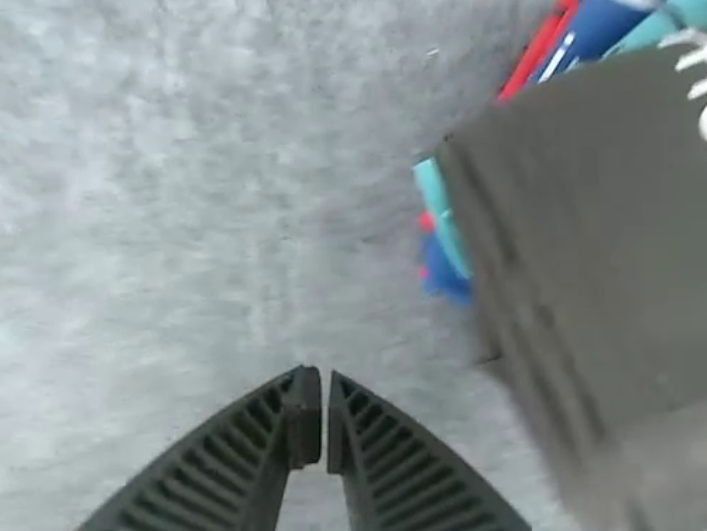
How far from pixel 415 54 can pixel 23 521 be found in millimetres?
243

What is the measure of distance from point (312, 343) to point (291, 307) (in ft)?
0.057

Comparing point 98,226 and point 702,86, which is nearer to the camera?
point 702,86

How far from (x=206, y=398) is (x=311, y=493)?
0.058 m

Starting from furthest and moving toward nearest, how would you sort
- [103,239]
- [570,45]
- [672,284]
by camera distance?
[103,239] → [570,45] → [672,284]

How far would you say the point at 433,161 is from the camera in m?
0.205

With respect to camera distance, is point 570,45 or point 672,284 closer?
point 672,284

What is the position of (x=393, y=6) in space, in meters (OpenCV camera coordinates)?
(0.014, -0.094, 0.234)

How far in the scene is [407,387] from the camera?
263 millimetres

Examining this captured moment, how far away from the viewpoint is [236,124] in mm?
240

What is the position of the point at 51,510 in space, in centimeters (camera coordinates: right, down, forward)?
(-12.3, 10.0, 26.0)

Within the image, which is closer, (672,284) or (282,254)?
(672,284)

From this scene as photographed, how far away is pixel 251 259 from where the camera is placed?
0.818ft

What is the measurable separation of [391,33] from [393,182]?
0.178 feet

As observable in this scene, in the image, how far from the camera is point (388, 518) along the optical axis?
89 mm

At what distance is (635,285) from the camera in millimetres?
186

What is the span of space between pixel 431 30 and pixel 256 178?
0.085 m

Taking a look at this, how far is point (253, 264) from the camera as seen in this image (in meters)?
0.250

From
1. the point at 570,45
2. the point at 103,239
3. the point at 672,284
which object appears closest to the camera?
the point at 672,284

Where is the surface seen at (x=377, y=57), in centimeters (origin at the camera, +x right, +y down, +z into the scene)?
(0.9, -7.7, 23.8)

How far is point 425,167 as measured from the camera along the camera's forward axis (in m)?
0.216

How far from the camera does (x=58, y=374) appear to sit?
0.252m

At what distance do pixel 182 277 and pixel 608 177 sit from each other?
157mm
